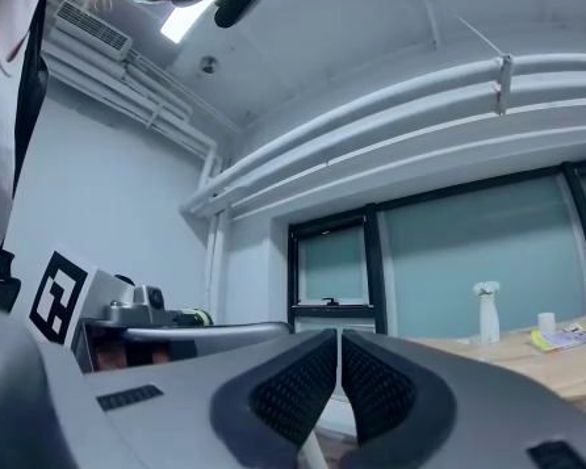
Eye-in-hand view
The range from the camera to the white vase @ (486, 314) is 581 millimetres.
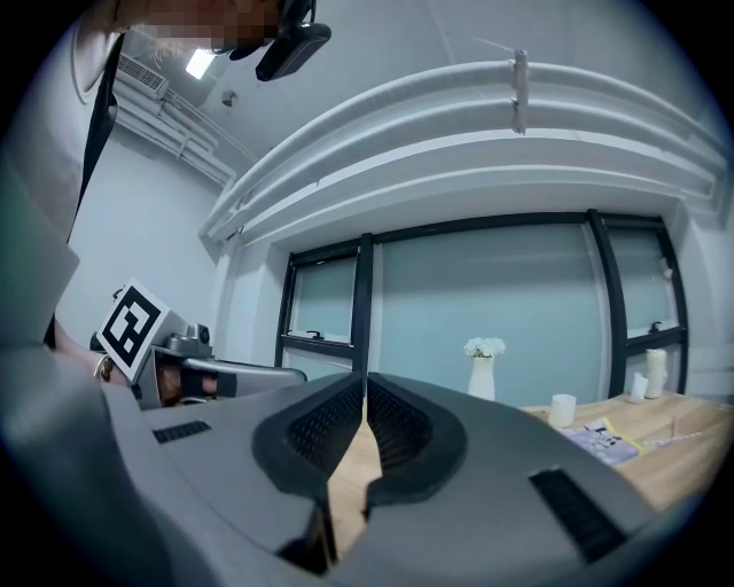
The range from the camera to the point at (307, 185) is 1036 millimetres.
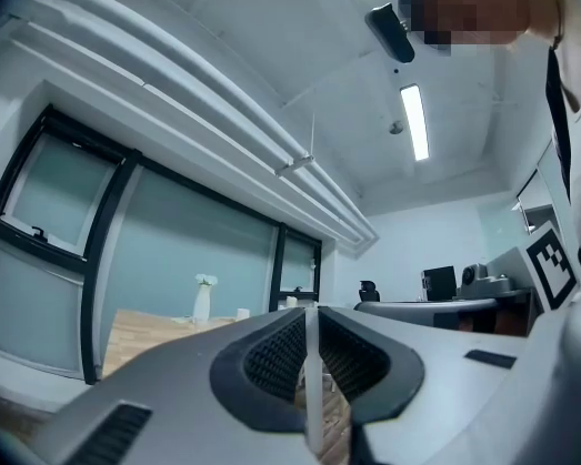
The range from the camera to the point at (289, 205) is 1840 millimetres.
